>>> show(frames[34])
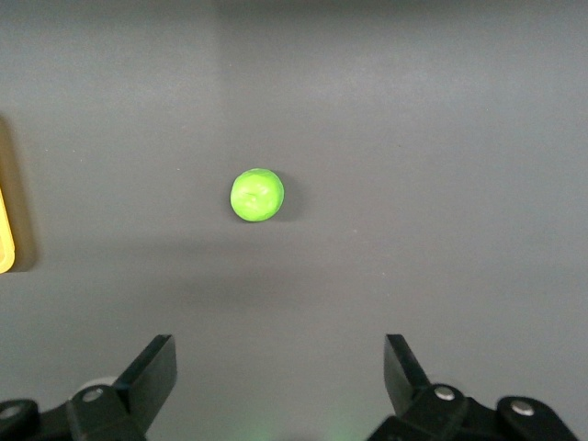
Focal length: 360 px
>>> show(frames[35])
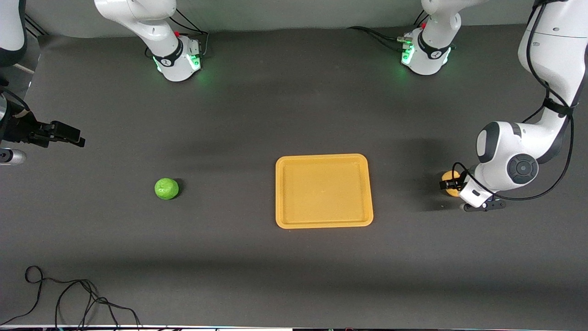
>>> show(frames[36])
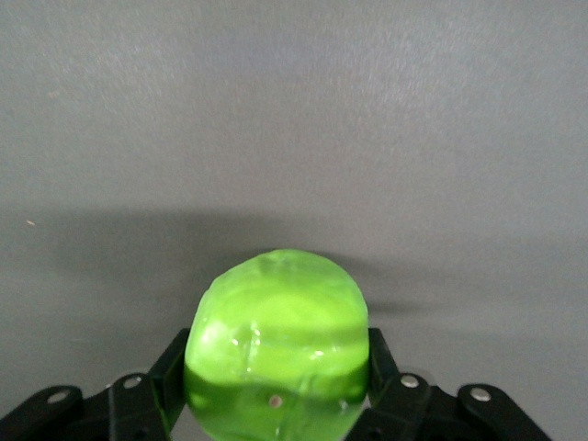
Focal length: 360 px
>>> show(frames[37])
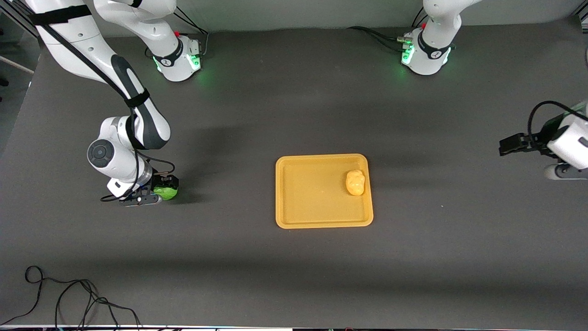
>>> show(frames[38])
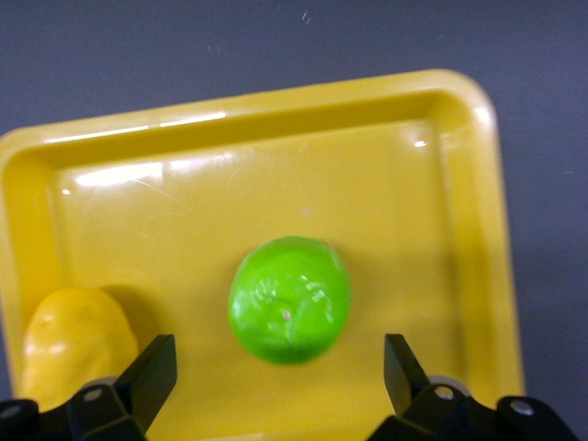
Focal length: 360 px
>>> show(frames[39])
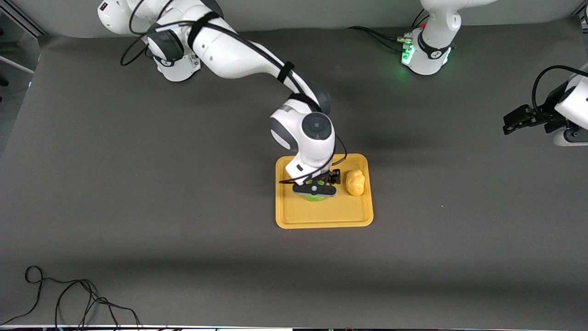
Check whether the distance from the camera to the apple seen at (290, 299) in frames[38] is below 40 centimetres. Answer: yes
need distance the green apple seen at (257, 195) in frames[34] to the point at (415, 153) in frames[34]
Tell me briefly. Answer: I'd say 24.8 centimetres.
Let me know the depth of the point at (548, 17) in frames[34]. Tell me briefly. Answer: It's about 48.6 centimetres away.
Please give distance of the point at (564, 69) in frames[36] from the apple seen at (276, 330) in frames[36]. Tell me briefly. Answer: I'd say 17.4 centimetres.
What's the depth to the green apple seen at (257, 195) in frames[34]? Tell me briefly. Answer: Roughly 49.1 centimetres.
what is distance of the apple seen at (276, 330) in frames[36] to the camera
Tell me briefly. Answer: Maybe 12.0 centimetres.
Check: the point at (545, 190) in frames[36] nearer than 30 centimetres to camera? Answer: yes
